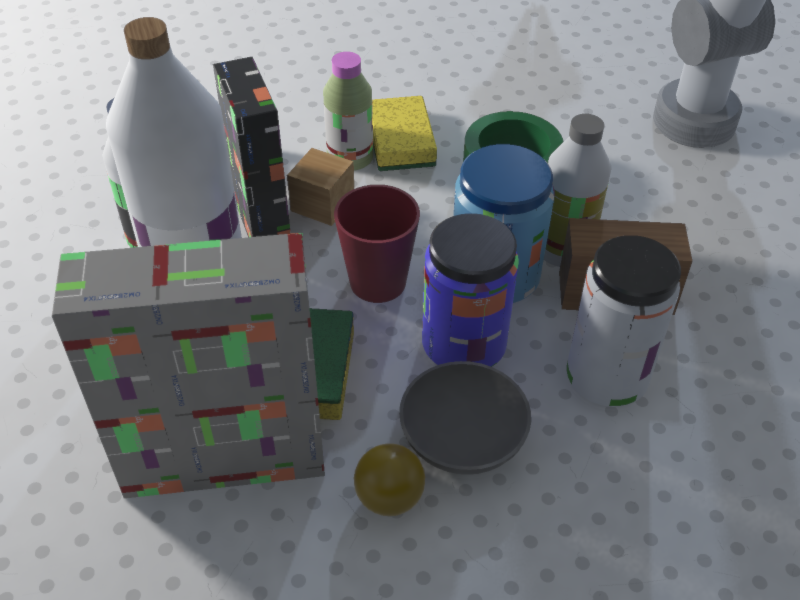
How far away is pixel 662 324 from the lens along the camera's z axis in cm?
77.0

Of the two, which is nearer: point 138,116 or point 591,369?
point 138,116

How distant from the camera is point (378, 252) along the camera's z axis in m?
0.863

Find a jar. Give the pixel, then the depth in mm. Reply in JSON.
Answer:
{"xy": [469, 289], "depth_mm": 784}

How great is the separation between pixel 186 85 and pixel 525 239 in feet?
1.067

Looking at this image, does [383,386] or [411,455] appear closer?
[411,455]

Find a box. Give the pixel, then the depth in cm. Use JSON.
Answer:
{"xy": [195, 361], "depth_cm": 66.7}

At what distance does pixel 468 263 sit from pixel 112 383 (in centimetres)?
29.1

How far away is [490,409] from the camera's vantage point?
2.743 ft

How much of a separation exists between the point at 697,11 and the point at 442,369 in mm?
475

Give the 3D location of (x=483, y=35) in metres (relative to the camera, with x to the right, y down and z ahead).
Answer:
(0.107, -0.340, 1.239)

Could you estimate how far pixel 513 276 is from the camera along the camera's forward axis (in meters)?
0.798

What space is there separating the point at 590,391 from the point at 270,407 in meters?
0.287

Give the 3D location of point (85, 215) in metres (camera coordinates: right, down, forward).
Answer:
(-0.329, -0.088, 1.007)

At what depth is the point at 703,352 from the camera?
890 millimetres

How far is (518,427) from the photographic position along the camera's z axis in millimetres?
810

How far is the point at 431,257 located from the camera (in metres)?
0.795

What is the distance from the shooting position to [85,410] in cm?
84.1

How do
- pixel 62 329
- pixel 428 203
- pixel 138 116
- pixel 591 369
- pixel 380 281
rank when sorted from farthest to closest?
pixel 428 203
pixel 380 281
pixel 591 369
pixel 138 116
pixel 62 329
